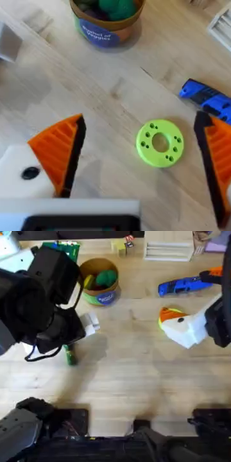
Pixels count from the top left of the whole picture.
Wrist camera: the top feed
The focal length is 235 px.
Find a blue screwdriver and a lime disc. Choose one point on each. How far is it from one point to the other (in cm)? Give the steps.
Blue screwdriver: pixel (228, 111), depth ≈ 45.1 cm
Lime disc: pixel (160, 142), depth ≈ 44.0 cm
Gap in the image plane ≈ 14.5 cm
Depth gap = 45.1 - 44.0 = 1.1 cm
Straight-line distance = sqrt(gap in the image plane^2 + depth gap^2) = sqrt(14.5^2 + 1.1^2) = 14.5 cm
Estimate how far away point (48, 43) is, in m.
0.468
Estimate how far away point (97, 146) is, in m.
0.423
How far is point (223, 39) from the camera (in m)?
0.543
